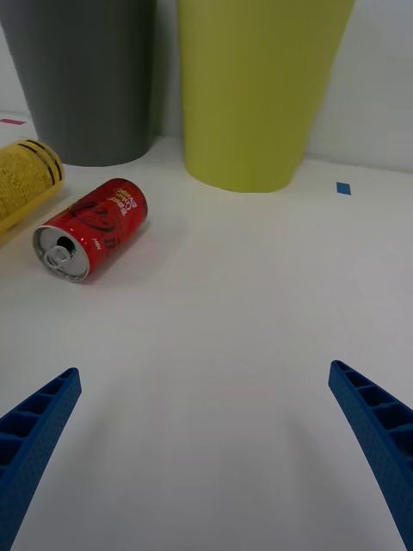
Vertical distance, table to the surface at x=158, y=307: 0 mm.
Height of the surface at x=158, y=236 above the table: 0 mm.
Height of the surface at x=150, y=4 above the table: 183 mm.
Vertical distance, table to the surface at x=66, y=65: 123 mm.
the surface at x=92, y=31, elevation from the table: 156 mm.
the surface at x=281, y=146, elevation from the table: 63 mm.
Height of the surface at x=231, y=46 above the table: 159 mm.
